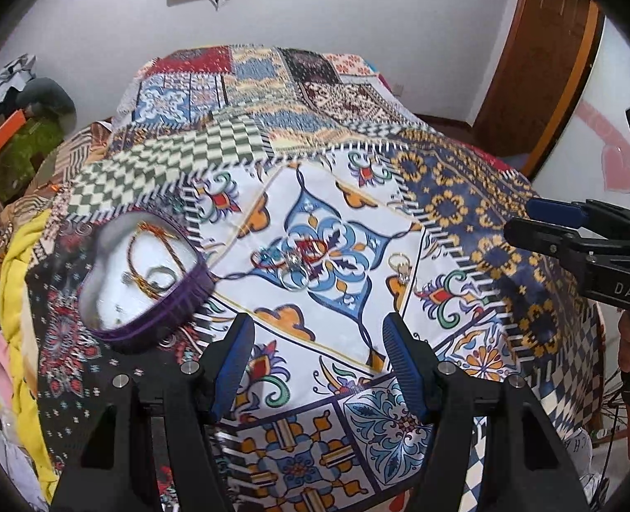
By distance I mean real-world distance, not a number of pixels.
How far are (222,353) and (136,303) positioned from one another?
0.312 ft

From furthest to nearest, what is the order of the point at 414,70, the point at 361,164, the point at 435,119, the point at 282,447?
the point at 435,119 > the point at 414,70 > the point at 361,164 > the point at 282,447

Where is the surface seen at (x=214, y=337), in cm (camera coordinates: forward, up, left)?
(14.9, -5.3, 6.5)

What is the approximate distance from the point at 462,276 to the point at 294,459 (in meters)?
0.171

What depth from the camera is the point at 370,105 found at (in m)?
0.538

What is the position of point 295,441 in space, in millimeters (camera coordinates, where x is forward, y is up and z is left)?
(112, -102, 11)

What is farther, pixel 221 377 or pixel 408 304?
pixel 408 304

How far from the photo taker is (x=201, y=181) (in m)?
0.204

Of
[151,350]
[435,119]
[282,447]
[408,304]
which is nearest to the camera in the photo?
[282,447]

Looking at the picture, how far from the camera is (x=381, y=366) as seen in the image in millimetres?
148

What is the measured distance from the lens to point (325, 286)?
0.183 meters

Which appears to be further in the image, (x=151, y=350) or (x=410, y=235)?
(x=410, y=235)

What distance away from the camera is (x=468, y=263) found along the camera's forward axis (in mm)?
174

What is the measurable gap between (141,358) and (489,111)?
2.348 m

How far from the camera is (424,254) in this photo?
0.655 feet

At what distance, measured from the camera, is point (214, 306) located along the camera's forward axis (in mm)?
162

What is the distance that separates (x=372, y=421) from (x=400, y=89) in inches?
76.71

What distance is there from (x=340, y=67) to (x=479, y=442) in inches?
32.93

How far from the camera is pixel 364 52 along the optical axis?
46.21 inches

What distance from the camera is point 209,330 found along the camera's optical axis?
15.1 cm

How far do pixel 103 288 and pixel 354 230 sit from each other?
20.9 centimetres

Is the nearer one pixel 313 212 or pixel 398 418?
pixel 398 418

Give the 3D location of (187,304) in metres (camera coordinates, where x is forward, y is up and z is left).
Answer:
(0.146, -0.031, 0.082)
